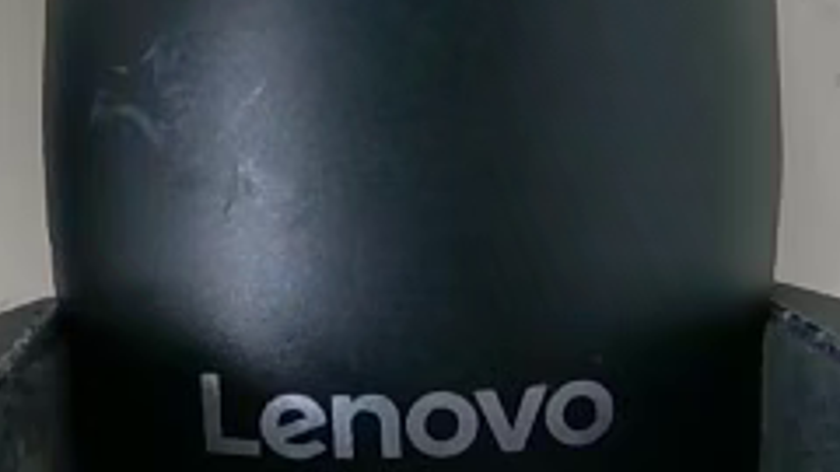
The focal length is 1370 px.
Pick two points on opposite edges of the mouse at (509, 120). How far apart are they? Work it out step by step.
Real span ≈ 5.1 cm
Edge pixels: (47, 120), (775, 120)
Span in the image = 775 − 47 = 728 px
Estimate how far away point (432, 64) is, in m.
0.09
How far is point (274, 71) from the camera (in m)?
0.09
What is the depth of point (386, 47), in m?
0.09
